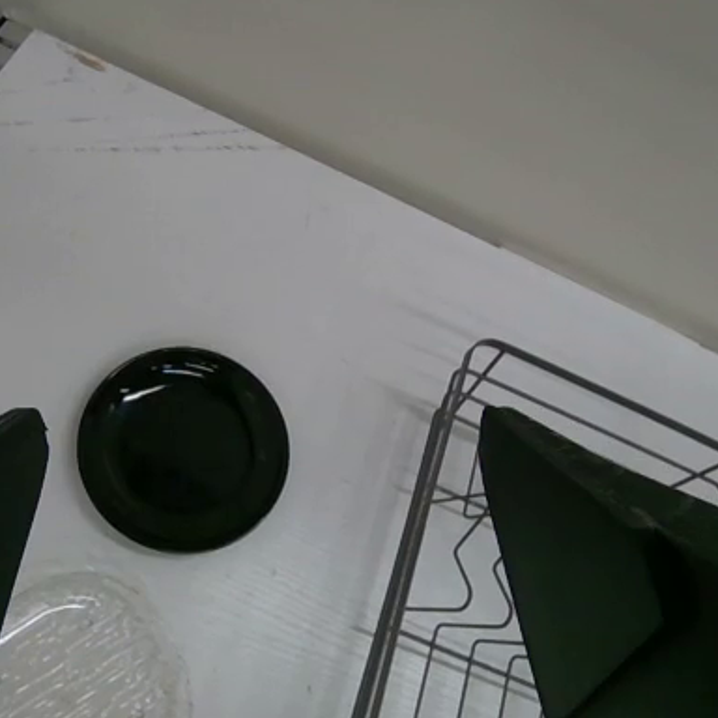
In the wrist camera image, does the black plate at <182, 440> need to be moved right or left to be at the dish rack at <444, 711>?
right
With the black plate at <182, 440> as the reference, is the dish rack at <444, 711> down or up on screen?
down
